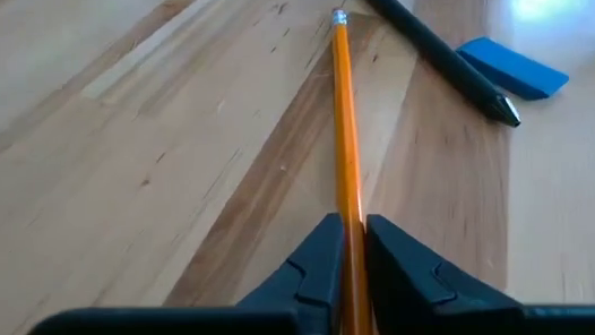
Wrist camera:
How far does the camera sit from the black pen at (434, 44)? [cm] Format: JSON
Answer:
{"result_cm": 16.3}
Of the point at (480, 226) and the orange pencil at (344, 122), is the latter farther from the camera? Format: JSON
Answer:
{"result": true}
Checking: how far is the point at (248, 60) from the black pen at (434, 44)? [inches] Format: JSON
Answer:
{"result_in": 3.4}
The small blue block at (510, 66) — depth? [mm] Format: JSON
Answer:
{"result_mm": 152}
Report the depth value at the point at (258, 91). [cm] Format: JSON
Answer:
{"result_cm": 15.8}
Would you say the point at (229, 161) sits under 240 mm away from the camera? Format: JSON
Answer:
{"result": true}
